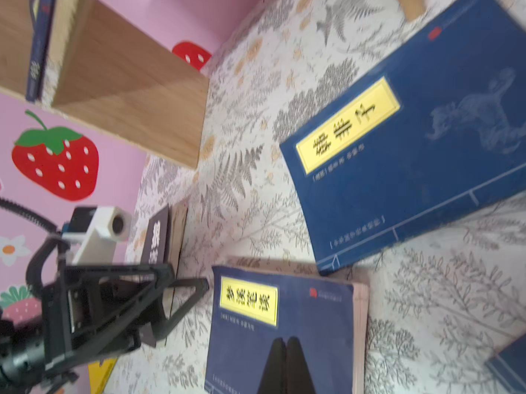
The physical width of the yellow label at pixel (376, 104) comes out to 0.030 m.
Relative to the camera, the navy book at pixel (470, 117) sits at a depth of 0.158 m.
